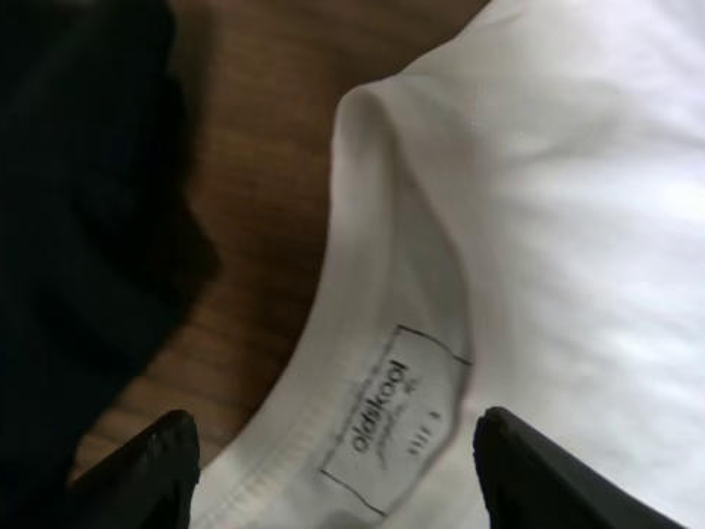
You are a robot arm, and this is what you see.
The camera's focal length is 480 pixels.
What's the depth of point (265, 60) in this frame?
185 millimeters
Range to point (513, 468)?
79 millimeters
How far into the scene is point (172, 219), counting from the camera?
169 millimeters
